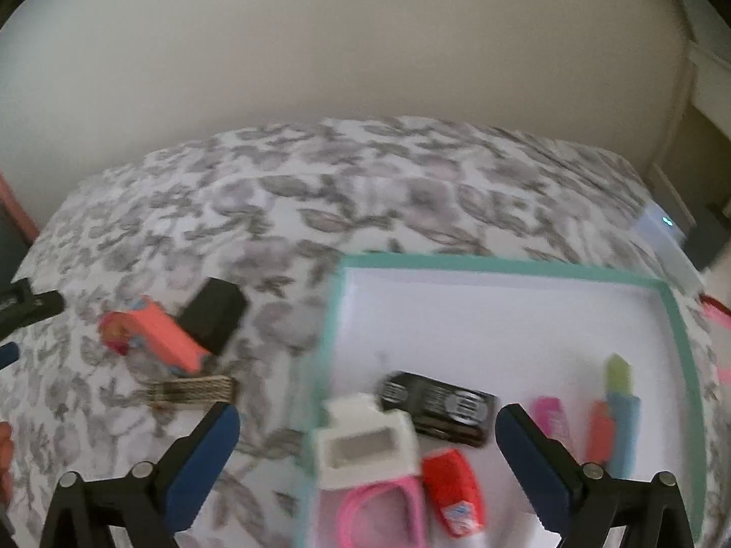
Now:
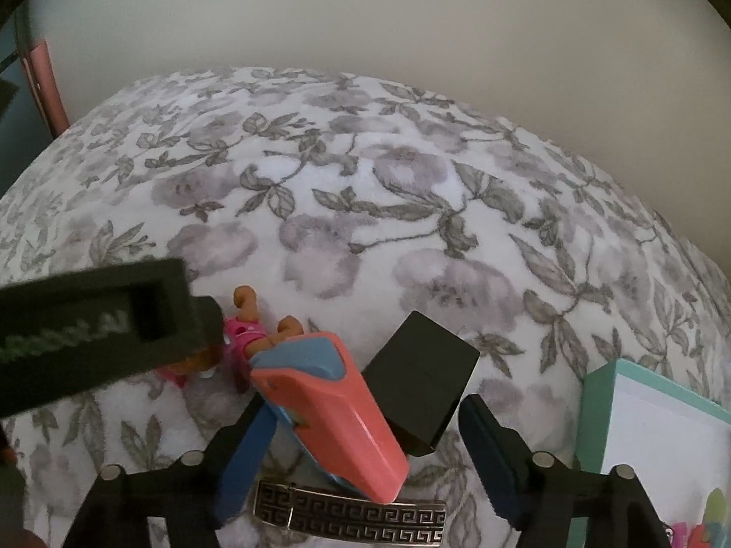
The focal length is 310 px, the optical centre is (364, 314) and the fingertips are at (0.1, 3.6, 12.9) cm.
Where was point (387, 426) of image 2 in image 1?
[184, 333]
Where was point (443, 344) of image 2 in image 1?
[219, 289]
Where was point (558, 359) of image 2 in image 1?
[325, 276]
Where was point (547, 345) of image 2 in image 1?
[315, 270]
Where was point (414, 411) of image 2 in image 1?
[199, 323]
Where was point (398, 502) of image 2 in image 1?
[204, 377]
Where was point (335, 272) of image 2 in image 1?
[189, 274]
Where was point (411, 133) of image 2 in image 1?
[247, 167]
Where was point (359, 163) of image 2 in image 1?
[205, 206]
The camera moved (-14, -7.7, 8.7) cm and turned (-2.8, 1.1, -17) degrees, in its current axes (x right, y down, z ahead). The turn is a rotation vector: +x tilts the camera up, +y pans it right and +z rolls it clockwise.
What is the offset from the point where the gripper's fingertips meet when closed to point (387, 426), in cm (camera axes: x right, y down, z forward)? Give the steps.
Same point in image 1: (184, 333)
Lens distortion: too large to triangulate
Depth ≈ 10.1 cm
Right of the camera ≈ 0.8 cm
Down from the camera ≈ 3.8 cm
From the fingertips = (right, down, depth) − fingertips = (0.8, 3.8, 10.1) − (0.1, 3.6, 12.9) = (0.7, 0.2, -2.8) cm
Would closing now pinch that exact spot? maybe
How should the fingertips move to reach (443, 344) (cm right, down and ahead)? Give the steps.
Same point in image 1: (219, 289)
Lens distortion: too large to triangulate
Depth ≈ 13.1 cm
Right of the camera = (x − centre x) × depth / focal length = (443 − 364) × 13.1 / 310 = 3.3 cm
Down from the camera = (y − centre y) × depth / focal length = (344 − 314) × 13.1 / 310 = 1.3 cm
From the fingertips = (right, down, depth) − fingertips = (3.3, 1.3, 13.1) − (0.1, 3.6, 12.9) = (3.2, -2.3, 0.2) cm
Would closing now pinch that exact spot? no
